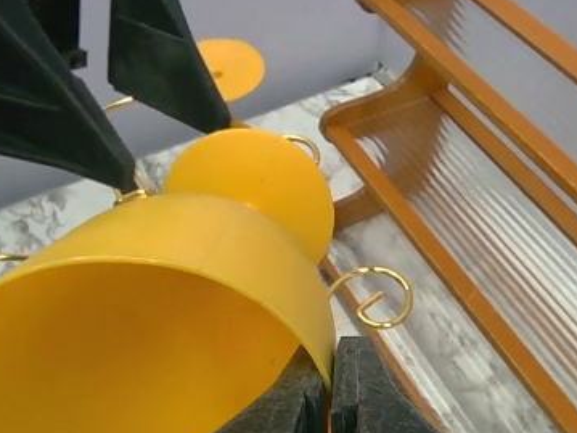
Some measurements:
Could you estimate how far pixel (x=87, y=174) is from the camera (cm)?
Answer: 26.6 centimeters
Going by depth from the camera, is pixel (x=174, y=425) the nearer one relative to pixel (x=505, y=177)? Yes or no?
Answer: Yes
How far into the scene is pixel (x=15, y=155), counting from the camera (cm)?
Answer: 27.1 centimeters
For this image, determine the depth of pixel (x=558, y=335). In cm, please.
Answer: 61.6 centimeters
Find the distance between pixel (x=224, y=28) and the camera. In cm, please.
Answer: 86.7 centimeters
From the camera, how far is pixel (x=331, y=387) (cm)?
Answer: 11.1 centimeters
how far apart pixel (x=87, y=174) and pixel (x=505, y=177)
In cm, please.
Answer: 47.3 centimeters
